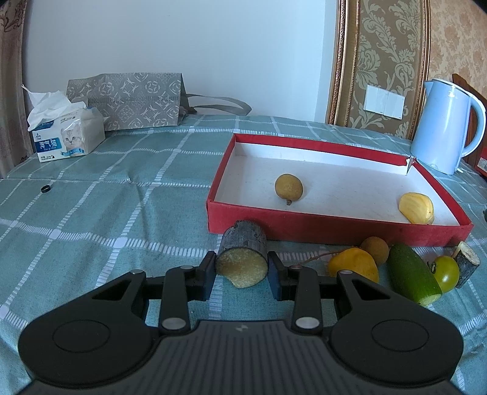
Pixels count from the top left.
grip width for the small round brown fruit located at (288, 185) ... 3.1 cm
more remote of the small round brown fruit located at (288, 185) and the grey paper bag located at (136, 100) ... the grey paper bag
